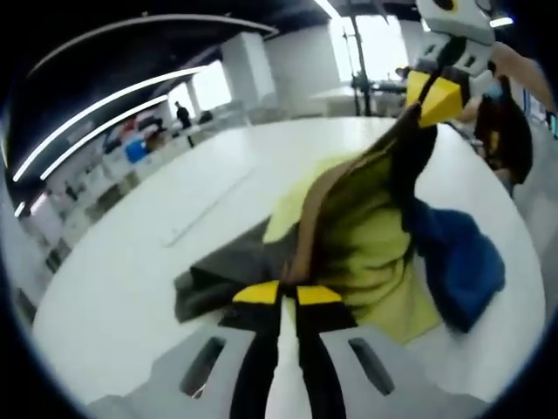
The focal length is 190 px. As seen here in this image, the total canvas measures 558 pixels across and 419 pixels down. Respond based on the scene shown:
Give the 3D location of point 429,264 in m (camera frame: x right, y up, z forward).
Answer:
(0.134, -0.055, 0.127)

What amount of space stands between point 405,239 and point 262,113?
11.373ft

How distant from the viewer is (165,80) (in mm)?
3852

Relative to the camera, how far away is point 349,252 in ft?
0.435

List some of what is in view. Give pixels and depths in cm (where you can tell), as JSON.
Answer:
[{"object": "white table", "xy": [131, 279]}, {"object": "yellow-green garment", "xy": [375, 236], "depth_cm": 13.0}, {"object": "dark grey sheet", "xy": [222, 270], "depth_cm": 15.6}, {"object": "crumpled blue cloth", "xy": [459, 262]}]

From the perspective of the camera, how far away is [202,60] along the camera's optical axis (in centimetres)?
369.9

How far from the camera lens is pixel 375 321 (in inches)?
4.29

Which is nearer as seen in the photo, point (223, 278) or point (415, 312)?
point (415, 312)

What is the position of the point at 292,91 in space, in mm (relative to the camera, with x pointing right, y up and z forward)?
(188, 3013, 4251)

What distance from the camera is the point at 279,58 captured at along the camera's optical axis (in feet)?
12.325

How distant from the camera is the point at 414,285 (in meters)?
0.123

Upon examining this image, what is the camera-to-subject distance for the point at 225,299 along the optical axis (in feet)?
0.503

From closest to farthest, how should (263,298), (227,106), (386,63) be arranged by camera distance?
(263,298)
(227,106)
(386,63)

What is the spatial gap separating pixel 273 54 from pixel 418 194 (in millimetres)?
5317

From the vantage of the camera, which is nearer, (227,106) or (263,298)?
(263,298)

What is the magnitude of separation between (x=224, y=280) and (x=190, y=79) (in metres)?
6.765

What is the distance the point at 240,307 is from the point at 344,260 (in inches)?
3.47

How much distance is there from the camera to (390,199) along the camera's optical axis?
0.453 feet
